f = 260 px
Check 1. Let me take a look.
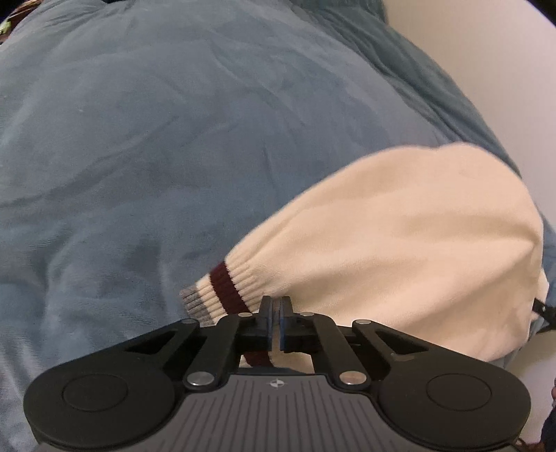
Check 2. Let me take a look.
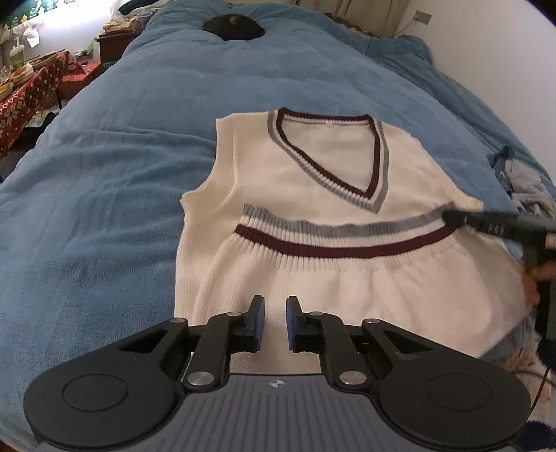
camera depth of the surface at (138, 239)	181 millimetres
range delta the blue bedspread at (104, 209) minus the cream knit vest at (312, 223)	-72 millimetres
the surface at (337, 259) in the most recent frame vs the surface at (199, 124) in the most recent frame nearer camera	the surface at (337, 259) in the most recent frame
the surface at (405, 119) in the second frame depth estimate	452 millimetres
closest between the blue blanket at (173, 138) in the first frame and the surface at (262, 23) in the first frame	the blue blanket at (173, 138) in the first frame
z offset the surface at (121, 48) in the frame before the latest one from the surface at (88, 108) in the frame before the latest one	57 millimetres
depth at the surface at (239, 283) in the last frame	175 millimetres
